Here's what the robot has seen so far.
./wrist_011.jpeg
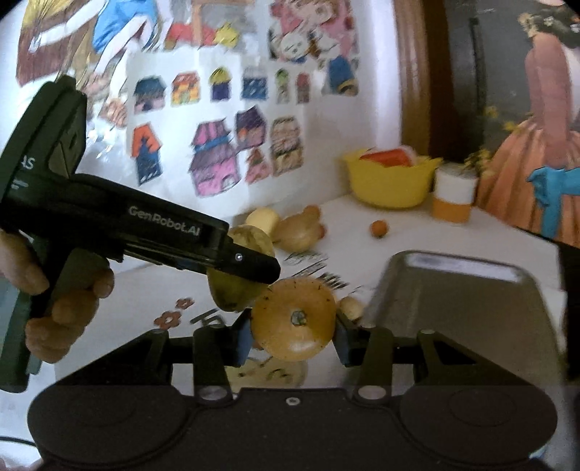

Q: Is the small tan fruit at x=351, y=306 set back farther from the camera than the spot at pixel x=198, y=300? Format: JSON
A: {"result": false}
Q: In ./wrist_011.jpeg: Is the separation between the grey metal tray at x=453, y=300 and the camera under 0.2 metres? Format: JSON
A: {"result": false}
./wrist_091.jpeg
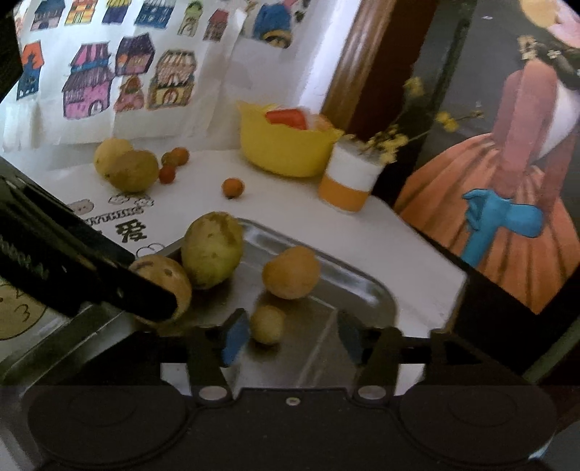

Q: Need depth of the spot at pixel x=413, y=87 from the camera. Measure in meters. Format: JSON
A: {"result_m": 0.236}
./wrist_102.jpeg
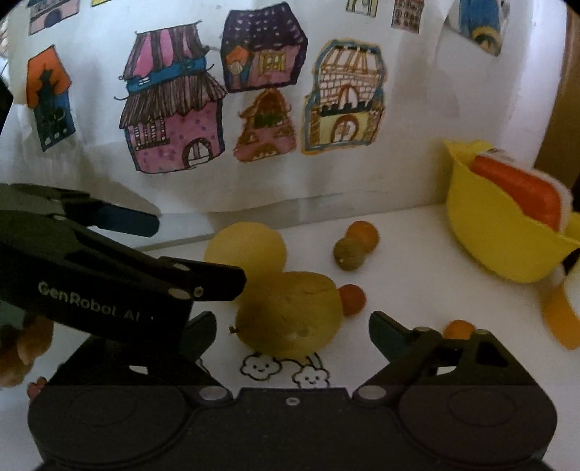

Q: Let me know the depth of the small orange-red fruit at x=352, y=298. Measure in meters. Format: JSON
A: {"result_m": 0.193}
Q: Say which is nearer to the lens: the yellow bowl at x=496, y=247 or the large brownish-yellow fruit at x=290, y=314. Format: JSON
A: {"result": "large brownish-yellow fruit"}
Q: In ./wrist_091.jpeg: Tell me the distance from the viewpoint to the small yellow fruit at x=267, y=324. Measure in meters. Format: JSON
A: {"result_m": 0.176}
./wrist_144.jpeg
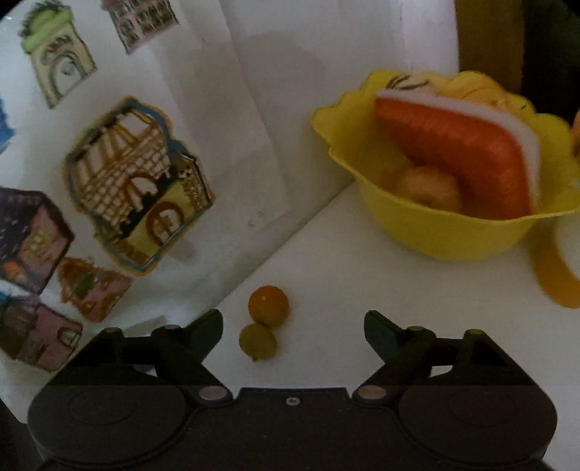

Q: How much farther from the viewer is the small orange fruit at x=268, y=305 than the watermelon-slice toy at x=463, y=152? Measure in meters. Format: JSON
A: {"result_m": 0.071}
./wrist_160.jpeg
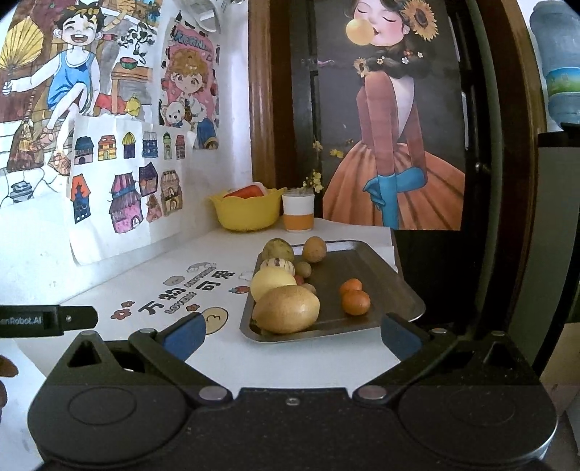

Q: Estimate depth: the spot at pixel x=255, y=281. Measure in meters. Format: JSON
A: {"result_m": 0.323}
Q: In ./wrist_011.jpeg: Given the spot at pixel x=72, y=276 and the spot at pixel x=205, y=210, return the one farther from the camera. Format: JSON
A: {"result": "spot at pixel x=205, y=210"}
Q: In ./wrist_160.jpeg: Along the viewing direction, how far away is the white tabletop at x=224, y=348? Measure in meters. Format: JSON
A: {"result_m": 0.260}
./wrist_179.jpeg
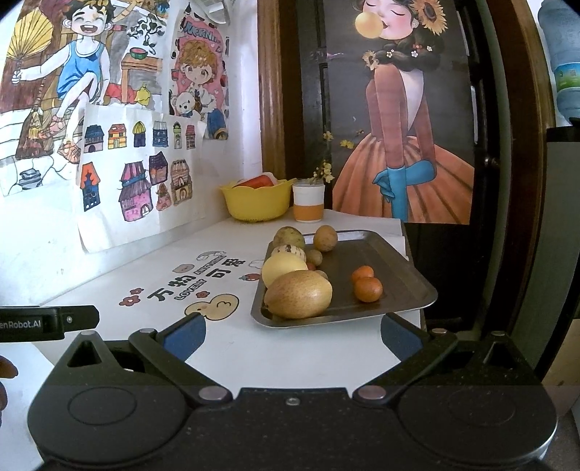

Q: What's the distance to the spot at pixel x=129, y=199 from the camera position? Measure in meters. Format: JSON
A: {"result_m": 0.438}
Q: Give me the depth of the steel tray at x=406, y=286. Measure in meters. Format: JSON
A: {"result_m": 0.315}
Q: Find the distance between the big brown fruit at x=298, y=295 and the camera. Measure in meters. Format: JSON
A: {"result_m": 0.256}
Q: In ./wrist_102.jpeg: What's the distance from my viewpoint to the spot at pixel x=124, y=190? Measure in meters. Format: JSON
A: {"result_m": 0.181}
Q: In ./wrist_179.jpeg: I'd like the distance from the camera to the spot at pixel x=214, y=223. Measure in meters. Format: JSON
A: {"result_m": 0.722}
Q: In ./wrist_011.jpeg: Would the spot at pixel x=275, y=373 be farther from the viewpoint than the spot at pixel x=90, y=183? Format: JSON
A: {"result": true}
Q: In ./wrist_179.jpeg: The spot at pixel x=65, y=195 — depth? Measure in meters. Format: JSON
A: {"result_m": 0.312}
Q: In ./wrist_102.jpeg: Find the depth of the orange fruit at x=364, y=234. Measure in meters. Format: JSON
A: {"result_m": 0.241}
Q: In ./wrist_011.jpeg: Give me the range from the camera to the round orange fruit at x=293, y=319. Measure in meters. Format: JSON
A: {"result_m": 0.116}
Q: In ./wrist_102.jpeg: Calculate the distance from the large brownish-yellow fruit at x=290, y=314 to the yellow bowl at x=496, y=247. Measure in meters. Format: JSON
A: {"result_m": 0.213}
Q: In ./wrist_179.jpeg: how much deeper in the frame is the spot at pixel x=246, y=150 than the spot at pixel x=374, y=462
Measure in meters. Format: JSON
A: {"result_m": 0.802}
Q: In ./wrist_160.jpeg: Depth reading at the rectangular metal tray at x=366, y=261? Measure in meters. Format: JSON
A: {"result_m": 0.449}
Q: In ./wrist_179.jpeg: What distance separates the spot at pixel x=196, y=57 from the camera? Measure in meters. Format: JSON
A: {"result_m": 0.544}
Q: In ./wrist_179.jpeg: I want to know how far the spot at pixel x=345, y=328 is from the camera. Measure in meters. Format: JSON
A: {"result_m": 0.263}
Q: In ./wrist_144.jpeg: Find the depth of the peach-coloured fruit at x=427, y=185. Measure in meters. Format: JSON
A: {"result_m": 0.172}
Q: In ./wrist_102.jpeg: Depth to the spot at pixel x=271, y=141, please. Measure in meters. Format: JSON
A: {"result_m": 0.196}
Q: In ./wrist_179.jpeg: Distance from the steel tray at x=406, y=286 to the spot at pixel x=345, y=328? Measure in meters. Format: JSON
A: {"result_m": 0.107}
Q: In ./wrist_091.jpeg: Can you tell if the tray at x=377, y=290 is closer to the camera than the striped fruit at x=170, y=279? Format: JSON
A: {"result": false}
